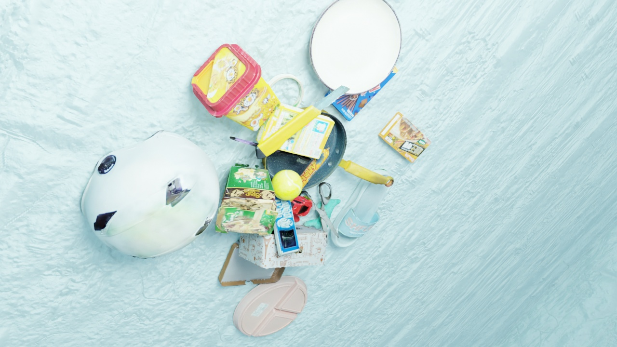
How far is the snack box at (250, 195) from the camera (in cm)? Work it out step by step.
Edges: (243, 164), (243, 233)
Actual size ~ 14.2 cm
Size in the image = 233 - 164 = 69 px
Focal length ~ 440 px
Depth = focal length * actual size / size in the image = 440 * 14.2 / 69 = 90.6 cm
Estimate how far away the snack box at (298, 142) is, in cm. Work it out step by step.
Edges: (261, 126), (325, 144)
Actual size ~ 13.3 cm
Size in the image = sqrt((325 - 261)**2 + (144 - 126)**2) = 66 px
Depth = focal length * actual size / size in the image = 440 * 13.3 / 66 = 88.7 cm
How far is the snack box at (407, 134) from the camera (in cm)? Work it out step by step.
Edges: (388, 122), (422, 152)
Actual size ~ 11.4 cm
Size in the image = sqrt((422 - 388)**2 + (152 - 122)**2) = 45 px
Depth = focal length * actual size / size in the image = 440 * 11.4 / 45 = 111.5 cm
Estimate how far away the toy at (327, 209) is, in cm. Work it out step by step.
Edges: (303, 225), (340, 200)
Actual size ~ 11.4 cm
Size in the image = sqrt((340 - 303)**2 + (225 - 200)**2) = 45 px
Depth = focal length * actual size / size in the image = 440 * 11.4 / 45 = 111.5 cm
